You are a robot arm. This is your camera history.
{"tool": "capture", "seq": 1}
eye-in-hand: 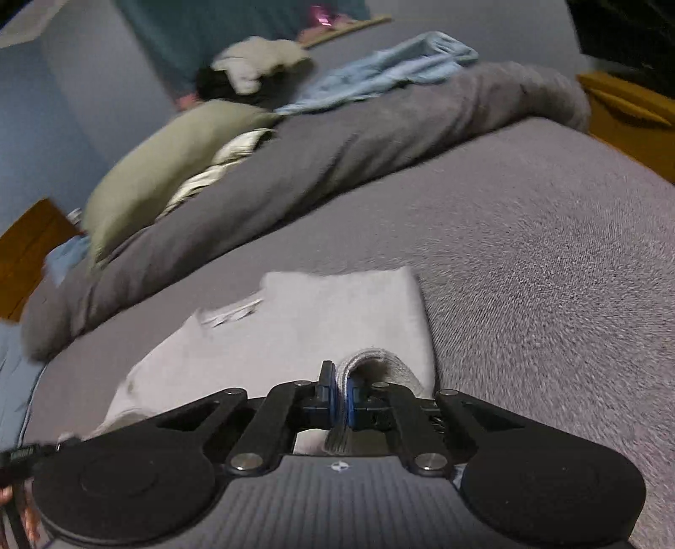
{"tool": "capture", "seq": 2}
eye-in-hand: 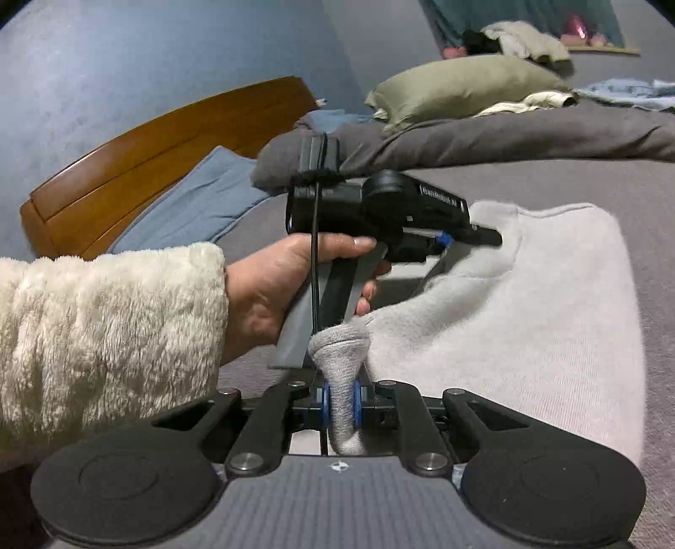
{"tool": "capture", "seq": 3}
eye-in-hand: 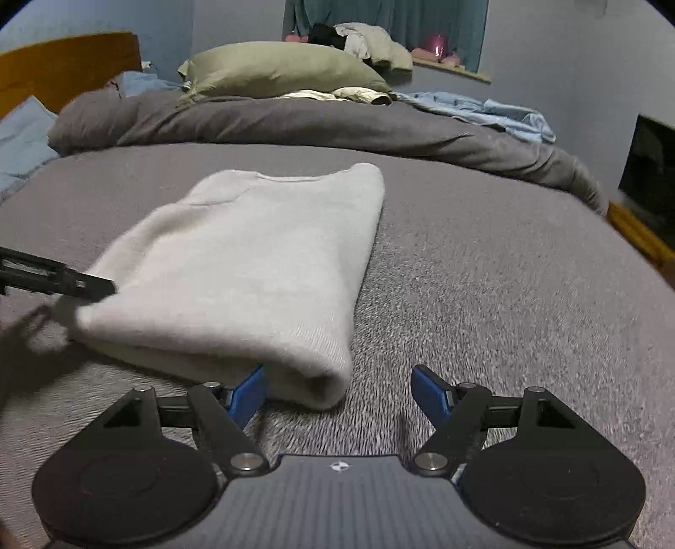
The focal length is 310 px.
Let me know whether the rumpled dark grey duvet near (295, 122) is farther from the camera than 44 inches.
no
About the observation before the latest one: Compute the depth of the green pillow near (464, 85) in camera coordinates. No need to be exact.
30 inches
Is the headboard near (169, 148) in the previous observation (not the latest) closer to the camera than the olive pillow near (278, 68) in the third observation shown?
no
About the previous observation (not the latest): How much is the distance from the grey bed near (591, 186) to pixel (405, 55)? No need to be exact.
100 inches
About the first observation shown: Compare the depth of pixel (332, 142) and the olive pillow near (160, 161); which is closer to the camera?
pixel (332, 142)
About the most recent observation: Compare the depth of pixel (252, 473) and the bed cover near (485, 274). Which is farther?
the bed cover near (485, 274)
